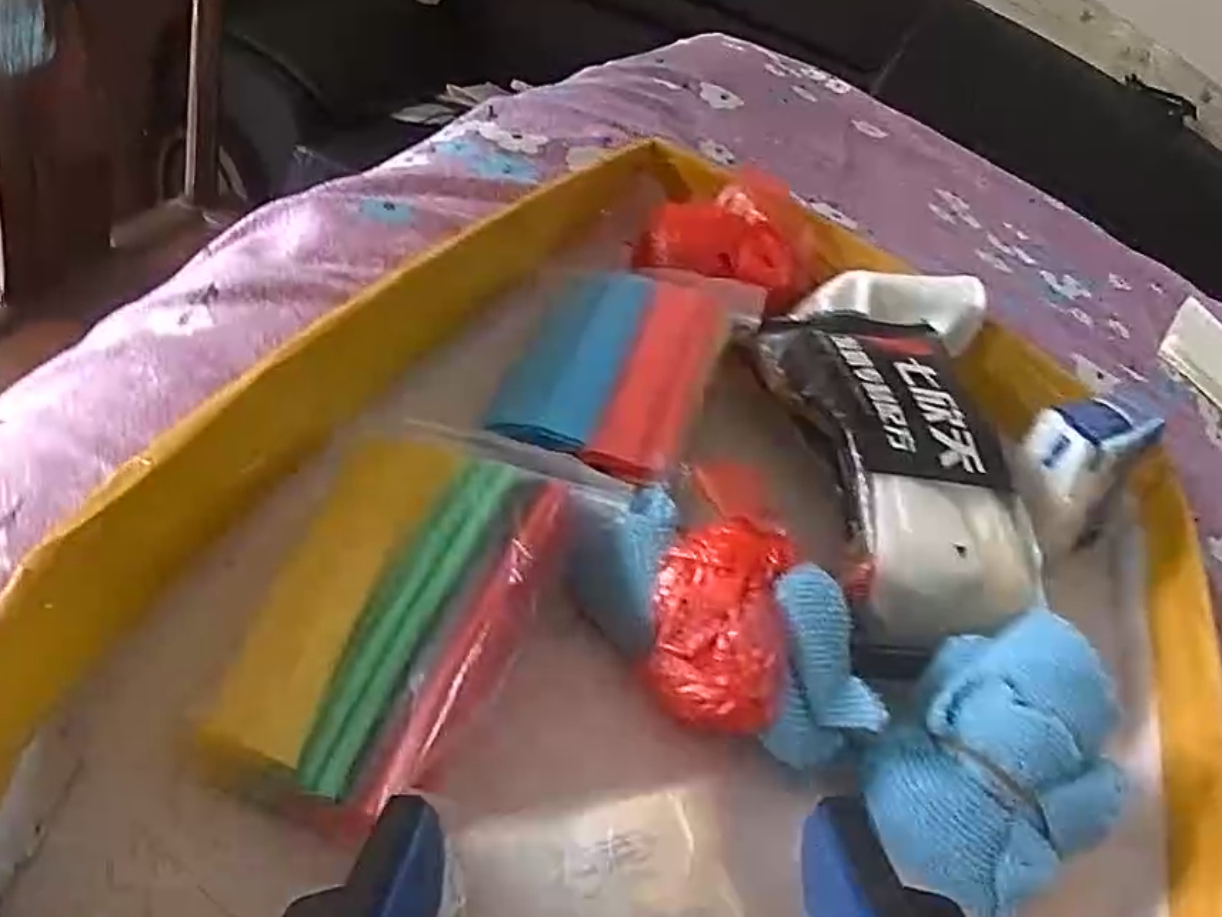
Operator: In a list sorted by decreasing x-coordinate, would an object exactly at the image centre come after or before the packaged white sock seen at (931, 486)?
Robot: after
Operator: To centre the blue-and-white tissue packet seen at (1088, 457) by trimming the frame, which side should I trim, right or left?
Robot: left
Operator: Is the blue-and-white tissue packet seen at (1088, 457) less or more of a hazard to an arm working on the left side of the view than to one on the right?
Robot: less
